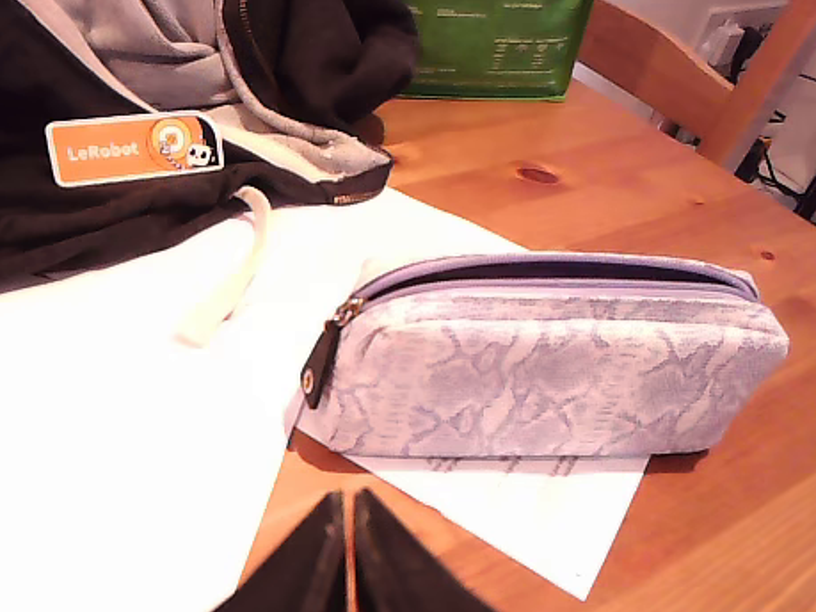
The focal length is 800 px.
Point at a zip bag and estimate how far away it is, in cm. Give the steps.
Location: (552, 360)
Edges: (312, 354), (784, 354)
Apparent size = 784 - 312 = 472 px
Real size ≈ 18.8 cm
Depth = focal length · real size / apparent size = 800 · 18.8 / 472 = 31.9 cm
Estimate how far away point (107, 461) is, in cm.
32.0
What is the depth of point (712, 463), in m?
0.373
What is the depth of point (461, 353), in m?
0.298
